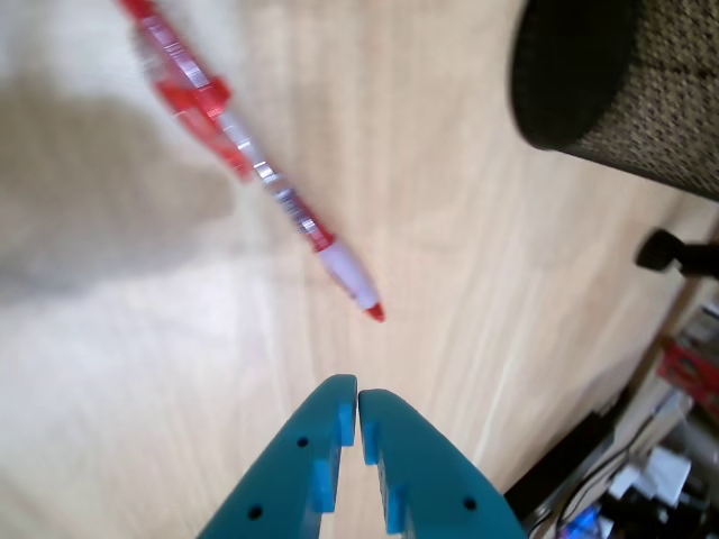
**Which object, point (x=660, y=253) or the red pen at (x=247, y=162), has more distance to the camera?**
point (x=660, y=253)

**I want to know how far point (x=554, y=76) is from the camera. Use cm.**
21.1

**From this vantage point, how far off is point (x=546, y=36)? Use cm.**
20.1

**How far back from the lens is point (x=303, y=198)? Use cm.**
18.5

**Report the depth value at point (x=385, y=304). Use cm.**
25.6

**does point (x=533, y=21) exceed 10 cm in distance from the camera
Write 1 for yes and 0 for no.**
1

